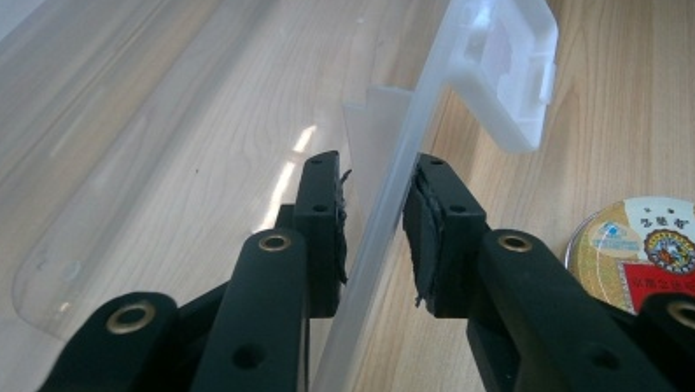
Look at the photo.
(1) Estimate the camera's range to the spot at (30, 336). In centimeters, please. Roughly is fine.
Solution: 17 centimeters
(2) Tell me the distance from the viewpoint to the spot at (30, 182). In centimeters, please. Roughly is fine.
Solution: 21 centimeters
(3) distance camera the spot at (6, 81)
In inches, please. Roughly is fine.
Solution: 10 inches
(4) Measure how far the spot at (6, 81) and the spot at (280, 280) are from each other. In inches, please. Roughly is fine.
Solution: 12 inches
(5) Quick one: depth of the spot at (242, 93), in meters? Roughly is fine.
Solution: 0.23 meters
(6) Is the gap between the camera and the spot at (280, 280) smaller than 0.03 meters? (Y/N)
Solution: N
